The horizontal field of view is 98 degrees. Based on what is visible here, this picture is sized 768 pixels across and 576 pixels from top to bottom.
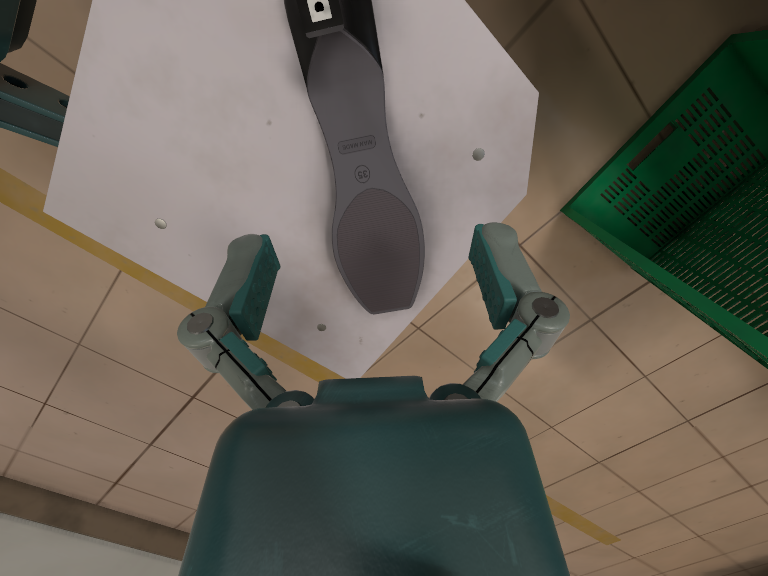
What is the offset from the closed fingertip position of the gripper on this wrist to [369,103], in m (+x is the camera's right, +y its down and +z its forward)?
(-0.004, -0.091, 0.073)

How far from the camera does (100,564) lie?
1.273m

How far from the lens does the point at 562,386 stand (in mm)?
1036

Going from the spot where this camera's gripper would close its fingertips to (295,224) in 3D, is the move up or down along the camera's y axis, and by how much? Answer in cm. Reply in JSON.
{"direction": "up", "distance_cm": 2.9}

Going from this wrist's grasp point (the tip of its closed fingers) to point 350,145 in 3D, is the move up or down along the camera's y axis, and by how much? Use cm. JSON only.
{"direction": "up", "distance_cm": 7.0}

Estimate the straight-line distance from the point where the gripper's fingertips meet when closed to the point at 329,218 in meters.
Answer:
0.123

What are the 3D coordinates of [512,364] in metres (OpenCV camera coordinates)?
(0.031, 0.018, 0.080)

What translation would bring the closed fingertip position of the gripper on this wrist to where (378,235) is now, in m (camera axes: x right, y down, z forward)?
(0.000, -0.018, 0.095)

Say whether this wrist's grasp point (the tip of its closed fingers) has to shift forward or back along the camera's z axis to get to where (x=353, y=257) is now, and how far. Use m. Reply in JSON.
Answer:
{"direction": "forward", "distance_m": 0.105}

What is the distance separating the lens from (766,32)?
51.6 cm

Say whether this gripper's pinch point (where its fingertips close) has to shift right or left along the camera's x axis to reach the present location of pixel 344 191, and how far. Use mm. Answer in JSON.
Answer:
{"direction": "left", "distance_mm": 20}

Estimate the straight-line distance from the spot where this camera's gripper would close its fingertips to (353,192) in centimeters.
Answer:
9.6

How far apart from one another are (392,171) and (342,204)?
0.037m

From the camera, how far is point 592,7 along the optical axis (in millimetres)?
548

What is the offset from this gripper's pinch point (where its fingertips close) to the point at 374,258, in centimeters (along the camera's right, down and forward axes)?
(-0.3, -0.4, 10.7)

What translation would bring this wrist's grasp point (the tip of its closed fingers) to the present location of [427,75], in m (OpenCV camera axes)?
(0.029, -0.105, 0.070)

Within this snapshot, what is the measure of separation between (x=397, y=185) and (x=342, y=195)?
34mm

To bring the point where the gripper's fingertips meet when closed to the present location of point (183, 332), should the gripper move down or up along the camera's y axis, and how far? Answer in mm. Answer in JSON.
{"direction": "down", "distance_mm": 27}

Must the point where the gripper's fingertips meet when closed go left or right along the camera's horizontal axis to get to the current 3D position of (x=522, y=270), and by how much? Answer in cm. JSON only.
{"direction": "right", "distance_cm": 4.5}

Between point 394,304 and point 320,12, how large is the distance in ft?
0.599
